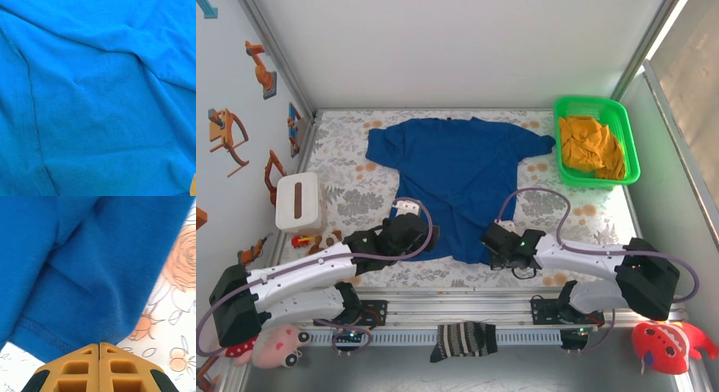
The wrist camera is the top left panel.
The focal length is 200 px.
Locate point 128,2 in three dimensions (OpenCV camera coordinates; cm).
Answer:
(4.2, -13.4, 29.3)

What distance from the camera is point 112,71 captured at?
245 mm

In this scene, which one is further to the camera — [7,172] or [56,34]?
[56,34]

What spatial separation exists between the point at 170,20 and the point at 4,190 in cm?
28.9

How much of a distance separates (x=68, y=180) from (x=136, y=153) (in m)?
0.076

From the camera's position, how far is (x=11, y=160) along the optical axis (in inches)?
7.77

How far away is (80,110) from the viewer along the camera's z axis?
225 millimetres

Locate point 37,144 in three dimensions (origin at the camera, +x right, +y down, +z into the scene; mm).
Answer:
(-63, 48, 207)

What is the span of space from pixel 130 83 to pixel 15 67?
13.7 cm

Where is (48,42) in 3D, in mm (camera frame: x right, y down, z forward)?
(-62, -68, 253)

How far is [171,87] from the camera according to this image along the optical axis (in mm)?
249

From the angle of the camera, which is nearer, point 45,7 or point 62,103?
point 62,103

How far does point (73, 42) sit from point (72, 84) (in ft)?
0.196

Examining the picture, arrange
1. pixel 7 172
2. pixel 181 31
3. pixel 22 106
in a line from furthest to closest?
pixel 181 31 → pixel 22 106 → pixel 7 172

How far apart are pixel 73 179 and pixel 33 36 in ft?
0.577

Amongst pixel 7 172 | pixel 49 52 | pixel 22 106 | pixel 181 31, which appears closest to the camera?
pixel 7 172

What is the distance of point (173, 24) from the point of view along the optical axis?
284mm

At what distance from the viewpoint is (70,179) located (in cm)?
19.7

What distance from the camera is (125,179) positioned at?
20.4 cm

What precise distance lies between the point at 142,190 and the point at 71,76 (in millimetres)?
144

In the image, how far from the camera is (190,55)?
266mm

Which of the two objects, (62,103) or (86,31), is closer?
(62,103)

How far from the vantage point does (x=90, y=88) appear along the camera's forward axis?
0.235m
